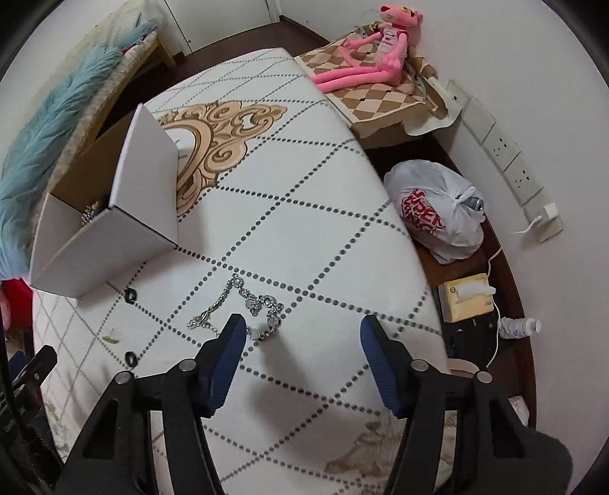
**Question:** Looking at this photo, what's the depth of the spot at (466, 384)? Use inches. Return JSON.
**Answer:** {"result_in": 2.4}

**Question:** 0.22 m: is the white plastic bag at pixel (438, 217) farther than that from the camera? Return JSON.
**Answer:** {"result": true}

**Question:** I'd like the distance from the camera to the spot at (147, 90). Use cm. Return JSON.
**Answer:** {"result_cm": 122.6}

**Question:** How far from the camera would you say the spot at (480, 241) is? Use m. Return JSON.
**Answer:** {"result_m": 0.470}

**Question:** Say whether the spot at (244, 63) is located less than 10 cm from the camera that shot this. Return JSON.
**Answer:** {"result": false}

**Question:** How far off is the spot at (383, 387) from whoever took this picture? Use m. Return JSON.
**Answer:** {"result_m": 0.077}

